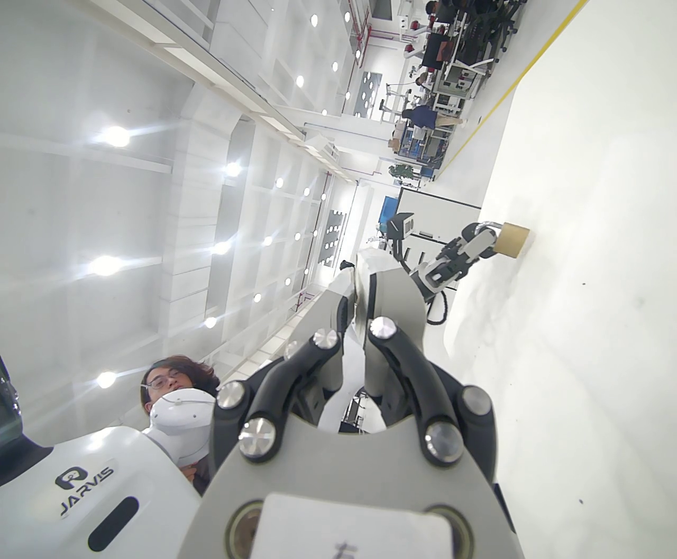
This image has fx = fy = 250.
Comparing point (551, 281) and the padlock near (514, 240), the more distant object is the padlock near (514, 240).
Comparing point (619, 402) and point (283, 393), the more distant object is point (619, 402).
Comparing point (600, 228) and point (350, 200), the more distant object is point (350, 200).
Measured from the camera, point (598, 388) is 17 cm away.
